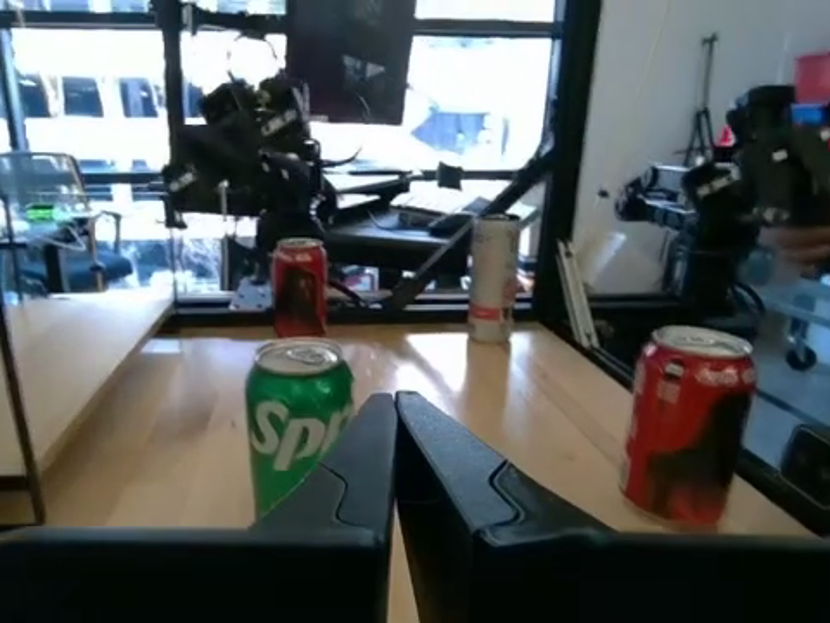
Q: If this photo were flipped vertically, which side of the red Coca-Cola can @ (697, 372) would the green can @ (301, 378) appear on, right or left?
A: Left
Q: If a cloth were dragged sideways across the view toward the left, which would be the final one it met, the green can @ (301, 378) or the red Coca-Cola can @ (697, 372)?
A: The green can
